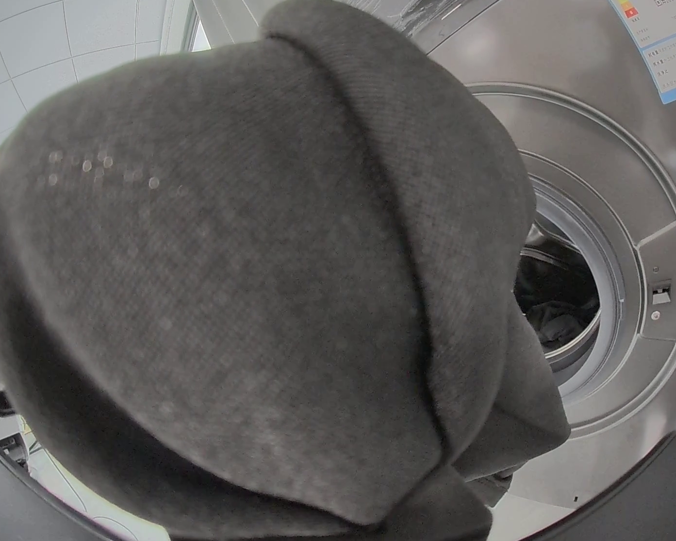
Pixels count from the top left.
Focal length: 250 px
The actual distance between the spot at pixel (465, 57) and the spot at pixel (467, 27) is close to 1 in.
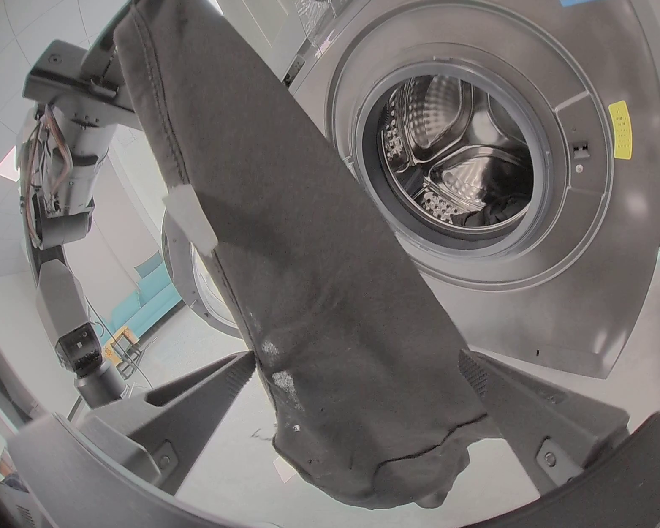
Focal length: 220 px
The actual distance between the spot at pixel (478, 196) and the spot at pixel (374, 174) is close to 13 in.
